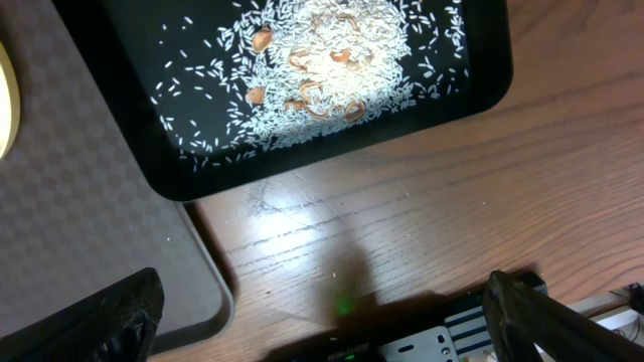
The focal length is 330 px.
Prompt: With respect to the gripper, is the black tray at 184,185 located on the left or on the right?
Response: Left

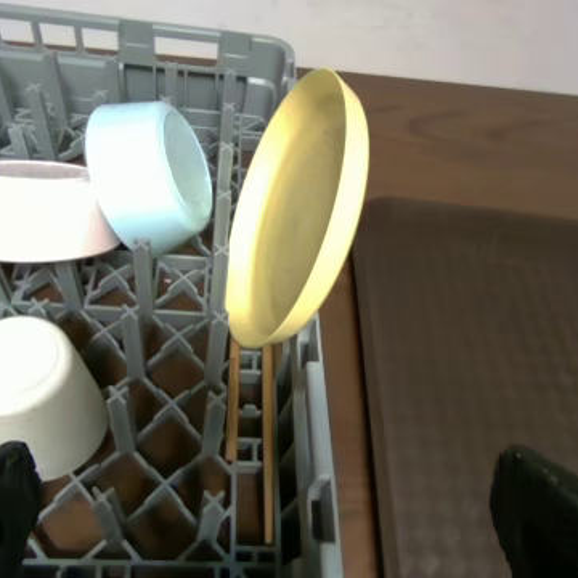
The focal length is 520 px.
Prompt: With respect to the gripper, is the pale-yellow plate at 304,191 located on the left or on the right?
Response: Right

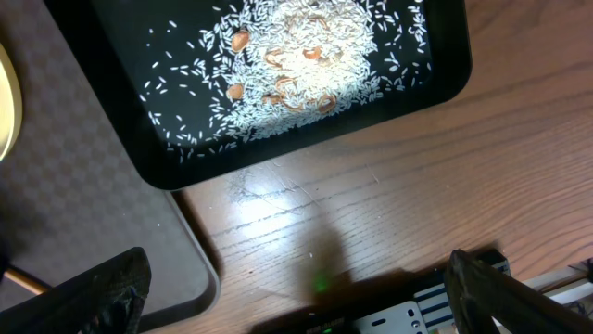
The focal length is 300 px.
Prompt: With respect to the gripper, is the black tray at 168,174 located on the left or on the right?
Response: Left

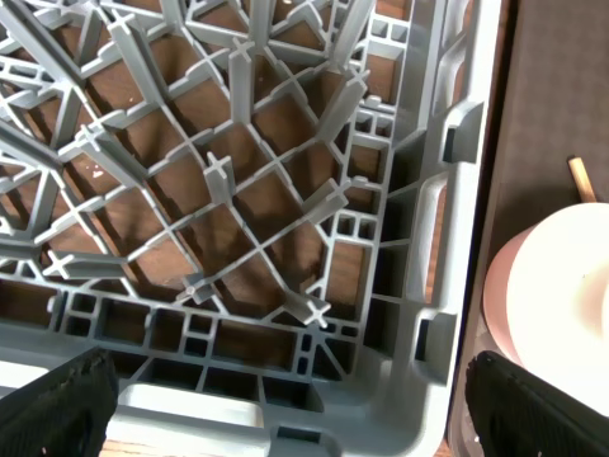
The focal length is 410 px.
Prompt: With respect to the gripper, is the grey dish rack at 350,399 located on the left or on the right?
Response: Right

